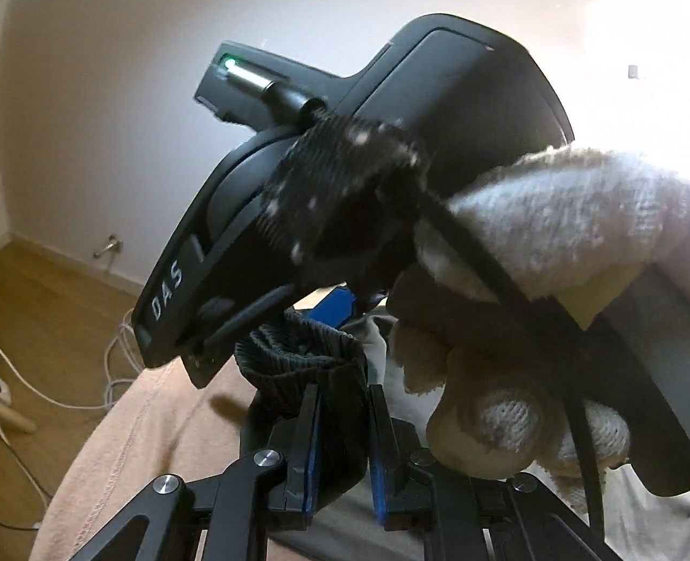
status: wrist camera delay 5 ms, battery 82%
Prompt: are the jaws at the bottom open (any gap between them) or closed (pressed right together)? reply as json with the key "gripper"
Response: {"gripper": "open"}

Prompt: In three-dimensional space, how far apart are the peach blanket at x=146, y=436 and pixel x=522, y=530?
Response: ~16.6 cm

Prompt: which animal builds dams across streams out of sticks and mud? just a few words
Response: the beaver

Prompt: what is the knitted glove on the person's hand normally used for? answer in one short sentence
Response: it's normally worn to protect or cover the hand.

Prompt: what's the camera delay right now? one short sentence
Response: the wrist camera delay is 5 ms.

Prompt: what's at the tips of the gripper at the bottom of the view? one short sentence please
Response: there's a bunched-up piece of dark ribbed fabric at the gripper's tips.

